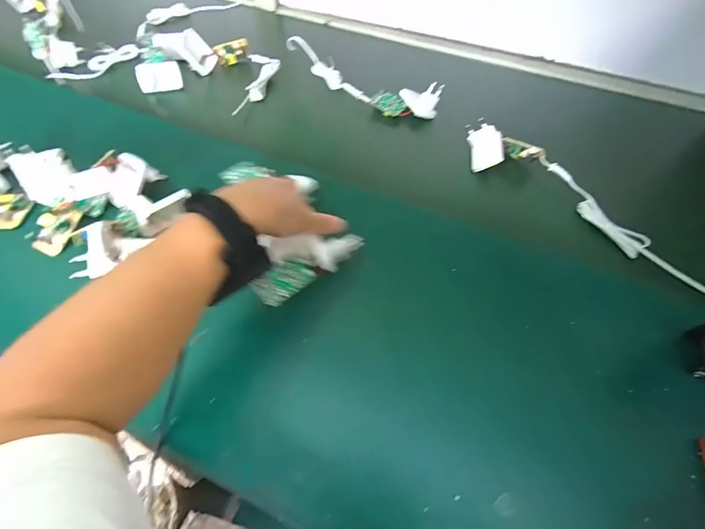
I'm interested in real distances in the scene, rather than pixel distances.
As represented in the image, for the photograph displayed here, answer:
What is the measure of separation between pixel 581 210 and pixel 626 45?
54.6cm

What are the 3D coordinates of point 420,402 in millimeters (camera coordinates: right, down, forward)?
(94, 191, 479)

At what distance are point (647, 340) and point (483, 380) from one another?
0.584 ft

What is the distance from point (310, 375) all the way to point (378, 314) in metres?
0.133

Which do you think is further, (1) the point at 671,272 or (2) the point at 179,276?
(1) the point at 671,272

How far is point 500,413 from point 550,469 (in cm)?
7.2

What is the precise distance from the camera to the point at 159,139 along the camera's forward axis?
0.754 metres

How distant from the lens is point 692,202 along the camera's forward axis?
63.1 cm

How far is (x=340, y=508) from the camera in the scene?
17.75 inches

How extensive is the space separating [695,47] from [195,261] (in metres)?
0.847

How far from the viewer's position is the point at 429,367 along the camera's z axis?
484mm

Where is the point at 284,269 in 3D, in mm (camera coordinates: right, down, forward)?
(-73, 5, 368)

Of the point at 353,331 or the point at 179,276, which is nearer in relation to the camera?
the point at 179,276

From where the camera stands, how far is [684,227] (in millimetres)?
655

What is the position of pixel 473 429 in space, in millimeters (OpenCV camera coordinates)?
(155, 211, 444)

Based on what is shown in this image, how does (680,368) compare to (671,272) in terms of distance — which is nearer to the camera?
(680,368)

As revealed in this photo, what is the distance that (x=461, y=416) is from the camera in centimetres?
45.4

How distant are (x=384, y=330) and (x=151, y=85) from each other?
53.3 cm

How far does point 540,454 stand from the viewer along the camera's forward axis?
0.396 meters

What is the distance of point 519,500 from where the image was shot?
1.310 ft

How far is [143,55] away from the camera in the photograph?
23.31 inches

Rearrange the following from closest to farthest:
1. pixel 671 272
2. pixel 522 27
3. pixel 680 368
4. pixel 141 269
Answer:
pixel 141 269 < pixel 680 368 < pixel 671 272 < pixel 522 27

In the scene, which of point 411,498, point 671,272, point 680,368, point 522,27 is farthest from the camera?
point 522,27
